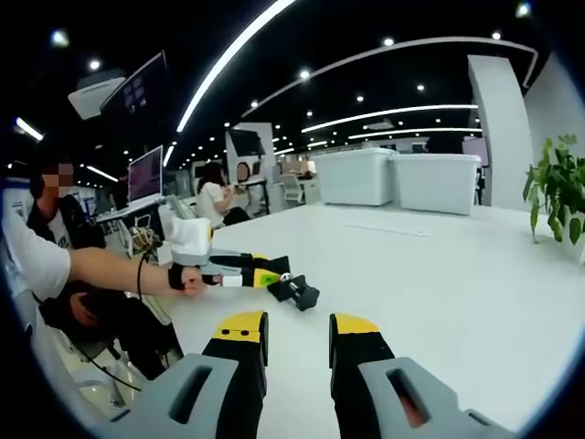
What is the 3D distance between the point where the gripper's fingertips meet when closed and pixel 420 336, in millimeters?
165

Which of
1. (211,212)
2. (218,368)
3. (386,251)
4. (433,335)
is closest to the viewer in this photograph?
(218,368)

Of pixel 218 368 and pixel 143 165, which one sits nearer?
pixel 218 368

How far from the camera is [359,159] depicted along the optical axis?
848 millimetres

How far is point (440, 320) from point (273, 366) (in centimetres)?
21.9

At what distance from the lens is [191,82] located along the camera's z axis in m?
2.315

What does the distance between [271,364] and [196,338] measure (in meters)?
0.116

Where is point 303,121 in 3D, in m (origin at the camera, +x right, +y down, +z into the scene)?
(0.087, -2.870, 5.065)

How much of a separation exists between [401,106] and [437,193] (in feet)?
16.429

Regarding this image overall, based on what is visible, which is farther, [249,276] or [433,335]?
[249,276]

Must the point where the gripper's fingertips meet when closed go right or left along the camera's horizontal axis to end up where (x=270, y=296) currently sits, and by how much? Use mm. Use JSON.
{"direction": "left", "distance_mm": 63}

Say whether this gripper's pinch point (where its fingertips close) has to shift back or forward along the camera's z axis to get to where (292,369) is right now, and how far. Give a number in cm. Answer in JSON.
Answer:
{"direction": "forward", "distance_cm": 3.6}

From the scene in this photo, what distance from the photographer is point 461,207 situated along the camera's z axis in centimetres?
58.2

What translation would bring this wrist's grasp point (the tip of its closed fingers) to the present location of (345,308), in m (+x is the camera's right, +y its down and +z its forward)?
(0.053, 0.074, 0.130)

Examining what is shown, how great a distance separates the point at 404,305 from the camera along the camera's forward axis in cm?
23.5

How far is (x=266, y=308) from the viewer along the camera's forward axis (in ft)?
0.905

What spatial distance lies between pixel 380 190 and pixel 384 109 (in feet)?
16.183

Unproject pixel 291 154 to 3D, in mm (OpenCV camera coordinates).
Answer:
(-283, -1931, 5387)

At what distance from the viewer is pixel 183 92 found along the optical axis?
8.206 ft

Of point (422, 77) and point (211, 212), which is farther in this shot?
point (422, 77)

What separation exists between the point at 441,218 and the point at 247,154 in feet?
6.758

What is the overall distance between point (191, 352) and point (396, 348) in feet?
0.828

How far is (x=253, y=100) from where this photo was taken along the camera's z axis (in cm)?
374.9

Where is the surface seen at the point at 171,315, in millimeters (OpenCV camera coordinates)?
(-220, 162, 244)

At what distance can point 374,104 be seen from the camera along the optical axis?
4.243 metres

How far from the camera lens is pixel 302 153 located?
5.367 meters

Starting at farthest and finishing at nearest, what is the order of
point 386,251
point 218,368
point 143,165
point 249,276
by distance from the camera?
point 143,165 > point 386,251 > point 249,276 > point 218,368
